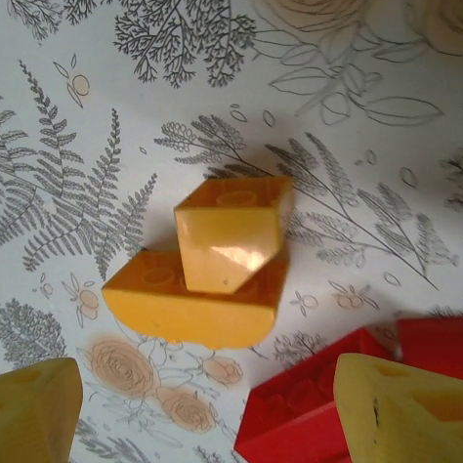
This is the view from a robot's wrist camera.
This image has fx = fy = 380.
> Suppose someone mistakenly exchanged the positions of the red bricks located at (302,408) and the orange-yellow bricks located at (210,277). Would the orange-yellow bricks located at (210,277) end up on the right or left of the red bricks located at (302,408) from this camera's view?
Right
> Drawing a vertical line through the orange-yellow bricks located at (210,277), how many of the red bricks located at (302,408) and the orange-yellow bricks located at (210,277) lie strictly to its left in the picture: one or none?
None
